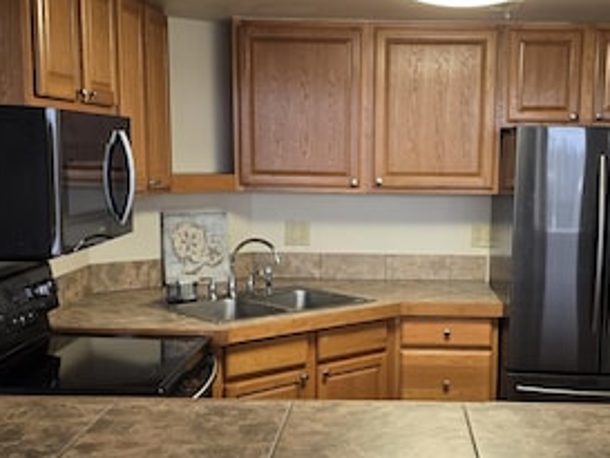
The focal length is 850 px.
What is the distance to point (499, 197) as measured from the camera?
3731mm

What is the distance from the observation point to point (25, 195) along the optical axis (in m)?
2.24

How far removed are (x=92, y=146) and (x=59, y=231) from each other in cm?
32

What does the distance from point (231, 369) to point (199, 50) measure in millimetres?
1563

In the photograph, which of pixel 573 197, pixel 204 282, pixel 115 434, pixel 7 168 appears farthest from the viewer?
pixel 204 282

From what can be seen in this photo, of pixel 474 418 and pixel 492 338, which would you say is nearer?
pixel 474 418

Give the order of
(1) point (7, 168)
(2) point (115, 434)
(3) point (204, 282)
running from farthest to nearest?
(3) point (204, 282), (1) point (7, 168), (2) point (115, 434)

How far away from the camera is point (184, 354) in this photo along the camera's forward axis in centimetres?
265

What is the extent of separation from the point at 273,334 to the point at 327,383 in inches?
15.3

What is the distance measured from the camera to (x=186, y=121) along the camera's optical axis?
3.85 m

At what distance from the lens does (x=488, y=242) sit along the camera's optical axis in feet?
13.3

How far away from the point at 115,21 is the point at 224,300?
122cm

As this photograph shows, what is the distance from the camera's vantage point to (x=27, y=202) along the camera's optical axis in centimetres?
224

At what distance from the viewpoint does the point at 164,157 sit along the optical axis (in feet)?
11.5

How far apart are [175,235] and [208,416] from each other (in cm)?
234

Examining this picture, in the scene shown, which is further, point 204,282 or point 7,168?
point 204,282

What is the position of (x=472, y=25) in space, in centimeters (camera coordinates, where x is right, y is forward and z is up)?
(73, 369, 87)

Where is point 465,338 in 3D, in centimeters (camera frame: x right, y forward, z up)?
(69, 352, -47)

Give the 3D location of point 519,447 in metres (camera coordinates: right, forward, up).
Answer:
(0.36, 1.36, -0.37)

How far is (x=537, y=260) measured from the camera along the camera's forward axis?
10.6ft

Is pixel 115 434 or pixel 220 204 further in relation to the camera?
pixel 220 204

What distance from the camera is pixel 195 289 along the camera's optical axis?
148 inches

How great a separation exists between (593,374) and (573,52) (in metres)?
1.38
